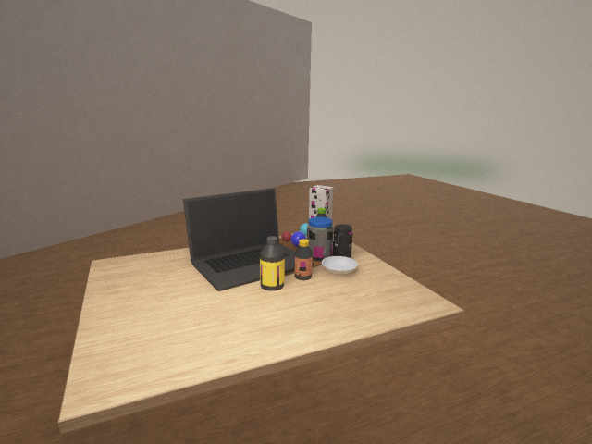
Tell me the distance between the camera and the jar at (320, 237). In m, please.
Answer: 1.22 m
How much distance lies between the laptop at (232, 236) and the bottle at (303, 261), point to point? In m, please.
Answer: 0.31 m
How much distance separates the camera from the spot at (256, 256)? In m, please.
Answer: 1.25 m
Is the laptop at (232, 236) more distant from the camera than 1 m? True or false?
Answer: true
Measure how far the jar at (320, 237) and the spot at (311, 211) are from each other. In m, please.
Answer: 0.22 m
Estimate depth: the bottle at (303, 261). In m, please.
Answer: 1.10 m
What's the distance to the spot at (235, 227) from the camera position? In m, please.
Answer: 1.28 m
